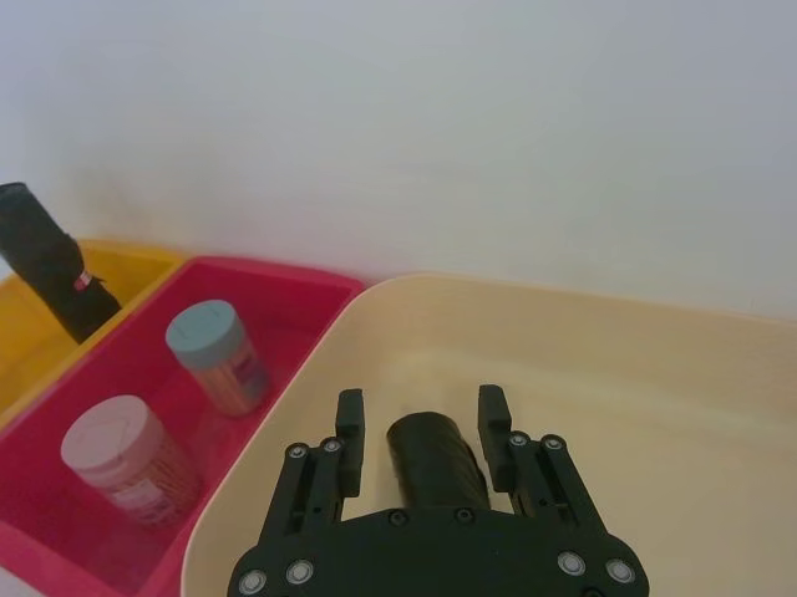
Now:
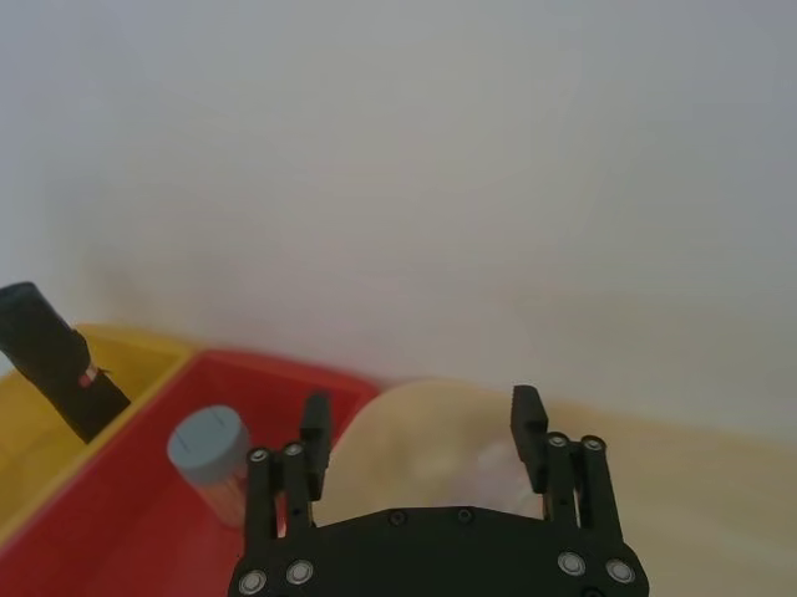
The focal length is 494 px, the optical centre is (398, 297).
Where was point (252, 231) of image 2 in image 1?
[242, 128]
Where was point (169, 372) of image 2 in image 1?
[163, 276]
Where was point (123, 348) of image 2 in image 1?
[115, 258]
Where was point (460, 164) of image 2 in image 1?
[447, 44]
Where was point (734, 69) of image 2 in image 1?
out of view
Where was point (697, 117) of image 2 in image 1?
out of view
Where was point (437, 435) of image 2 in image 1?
[422, 330]
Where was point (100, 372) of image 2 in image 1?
[94, 279]
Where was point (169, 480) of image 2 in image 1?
[166, 378]
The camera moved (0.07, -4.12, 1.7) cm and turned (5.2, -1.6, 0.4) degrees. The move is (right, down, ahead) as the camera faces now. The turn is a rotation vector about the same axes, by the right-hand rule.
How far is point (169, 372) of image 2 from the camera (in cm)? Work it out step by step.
In image 1: (163, 276)
Lens distortion: small
Corrected for the turn = (163, 276) rotated by (-5.2, 1.6, -0.4) degrees = (180, 322)
Disparity in y = 322 - 372 = -50 px
Pixels from centre = 322 - 297 = 25 px
Depth = (focal length * move down - pixels from centre * move ahead) / disparity = (494 * (-4.12) - 25 * 1.7) / (-50) = (-2035.28 - 42.5) / (-50) = -2077.78 / (-50) = 41.6 cm
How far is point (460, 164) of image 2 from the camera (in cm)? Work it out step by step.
In image 1: (447, 44)
Lens distortion: small
Corrected for the turn = (447, 44) rotated by (-5.2, 1.6, -0.4) degrees = (457, 97)
Disparity in y = 97 - 164 = -67 px
Pixels from centre = 97 - 297 = -200 px
Depth = (focal length * move down - pixels from centre * move ahead) / disparity = (494 * (-4.12) - (-200) * 1.7) / (-67) = (-2035.28 - (-340)) / (-67) = -1695.28 / (-67) = 25.3 cm
